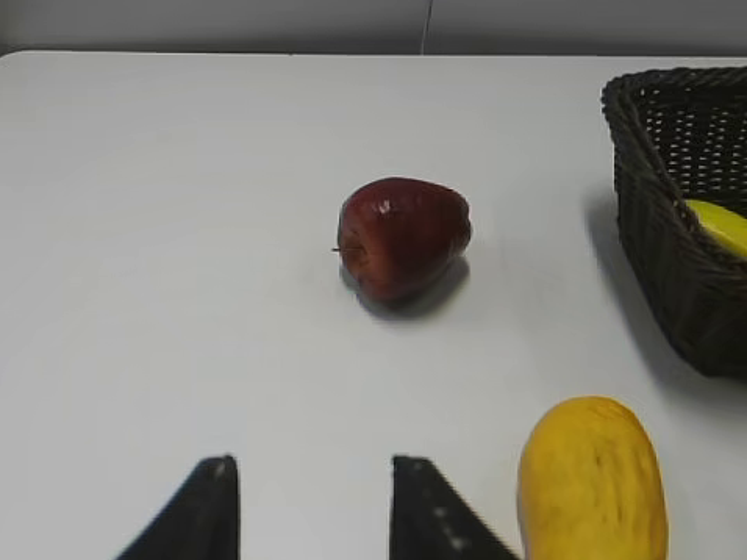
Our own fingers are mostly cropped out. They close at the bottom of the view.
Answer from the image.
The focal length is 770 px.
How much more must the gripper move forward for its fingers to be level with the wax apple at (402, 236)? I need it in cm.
Looks like 29.7 centimeters.
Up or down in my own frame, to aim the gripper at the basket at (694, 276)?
For pointing at the basket at (694, 276), the required vertical shift in gripper coordinates is down.
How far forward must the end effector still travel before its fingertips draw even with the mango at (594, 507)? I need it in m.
Still 0.157 meters.
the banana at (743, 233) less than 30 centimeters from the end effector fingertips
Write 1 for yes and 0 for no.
0
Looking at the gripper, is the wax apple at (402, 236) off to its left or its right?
Hmm, right.
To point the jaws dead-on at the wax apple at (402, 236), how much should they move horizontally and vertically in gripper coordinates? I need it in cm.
It's 5.2 centimeters to the right and 3.7 centimeters down in the gripper's frame.
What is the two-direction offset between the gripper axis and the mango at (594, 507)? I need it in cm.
In the gripper's frame, pointing the fingers straight at the mango at (594, 507) calls for a shift of 11.3 centimeters to the right and 10.7 centimeters down.
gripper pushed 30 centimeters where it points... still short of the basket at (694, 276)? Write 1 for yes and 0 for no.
0
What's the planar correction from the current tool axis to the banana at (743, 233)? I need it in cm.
To line the gripper up with the banana at (743, 233) in its own frame, it should move 23.4 centimeters to the right and 3.7 centimeters down.
